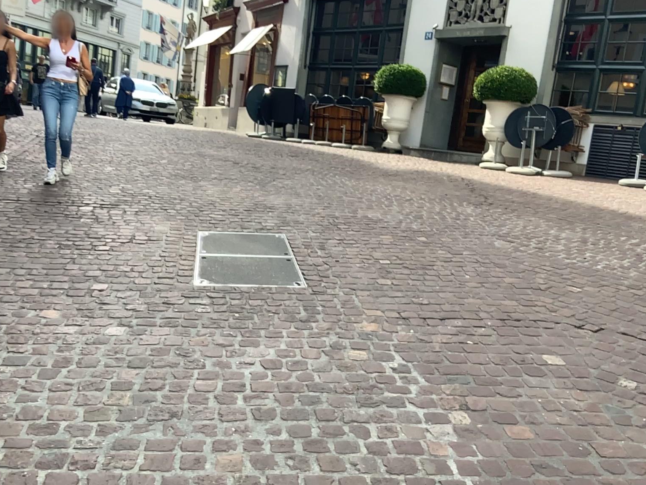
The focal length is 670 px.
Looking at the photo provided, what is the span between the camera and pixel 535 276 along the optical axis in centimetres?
460

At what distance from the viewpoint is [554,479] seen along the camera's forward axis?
2.23 m

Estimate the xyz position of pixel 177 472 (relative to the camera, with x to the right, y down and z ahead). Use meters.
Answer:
(-0.45, 0.71, 2.10)

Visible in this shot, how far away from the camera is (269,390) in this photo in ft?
8.77

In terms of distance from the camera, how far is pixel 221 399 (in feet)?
8.43

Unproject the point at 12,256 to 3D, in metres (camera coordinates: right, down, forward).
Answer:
(-1.88, 0.09, 4.11)

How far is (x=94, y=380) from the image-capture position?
265cm

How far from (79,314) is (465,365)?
6.11ft

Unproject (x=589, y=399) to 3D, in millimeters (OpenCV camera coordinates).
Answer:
(1115, 658, 2815)

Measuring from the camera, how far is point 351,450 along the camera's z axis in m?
2.31

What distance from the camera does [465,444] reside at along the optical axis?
2.41 metres

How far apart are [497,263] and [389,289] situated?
1.13m

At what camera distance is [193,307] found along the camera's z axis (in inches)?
138

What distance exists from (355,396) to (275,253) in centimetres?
206

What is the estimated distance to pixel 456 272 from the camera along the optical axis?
4.54 m
